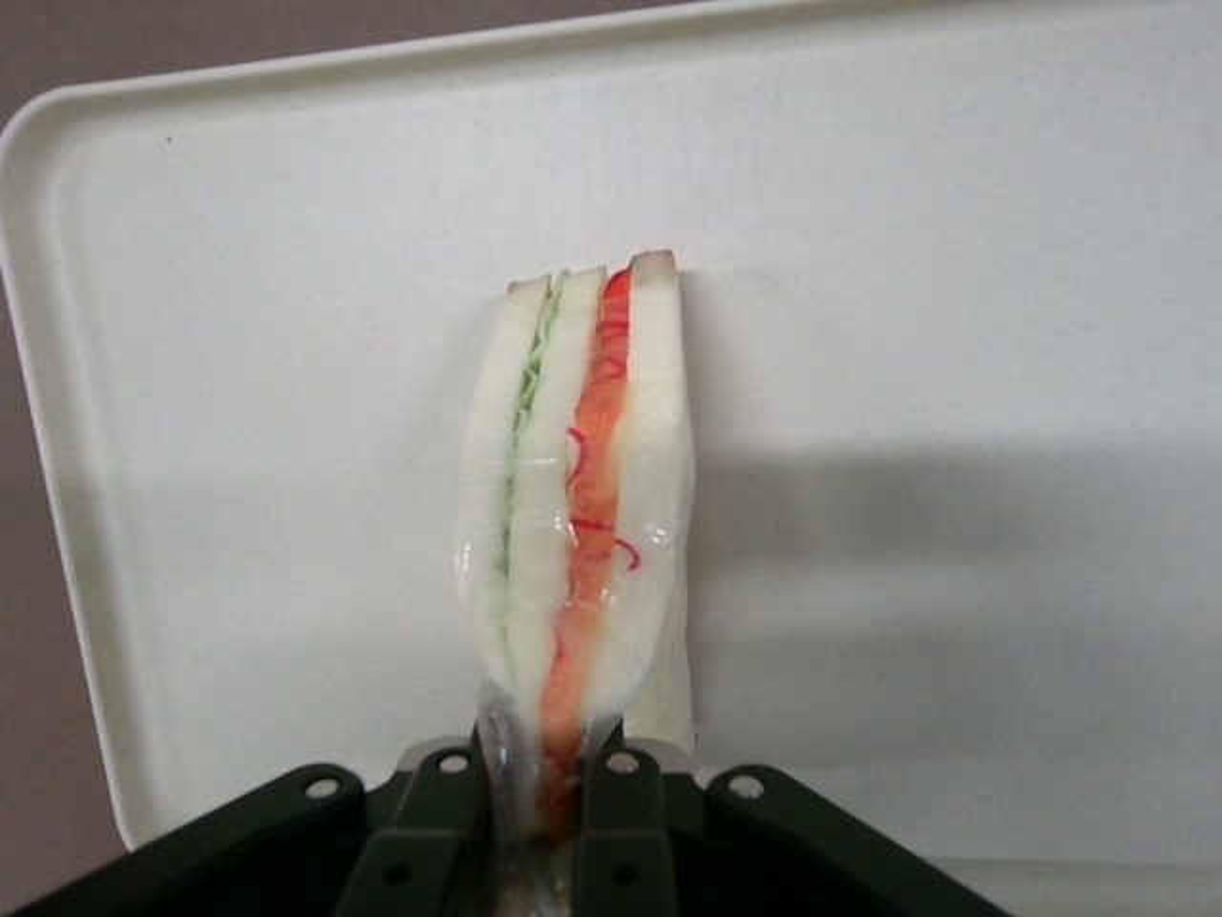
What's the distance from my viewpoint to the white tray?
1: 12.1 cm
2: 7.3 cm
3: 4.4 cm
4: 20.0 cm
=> 4
